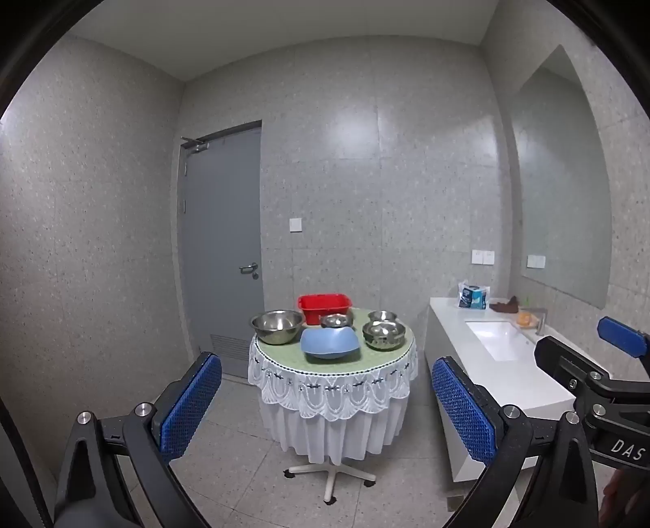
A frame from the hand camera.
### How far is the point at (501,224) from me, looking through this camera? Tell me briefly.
The depth of the point at (501,224) is 1.34 meters.

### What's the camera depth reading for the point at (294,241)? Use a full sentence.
Along the camera's viewing axis, the point at (294,241) is 1.83 meters out.

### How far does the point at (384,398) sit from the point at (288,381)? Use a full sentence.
The segment joining the point at (288,381) and the point at (384,398) has a length of 0.31 meters.

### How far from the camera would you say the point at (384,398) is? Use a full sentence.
The distance from the camera to the point at (384,398) is 0.74 meters.

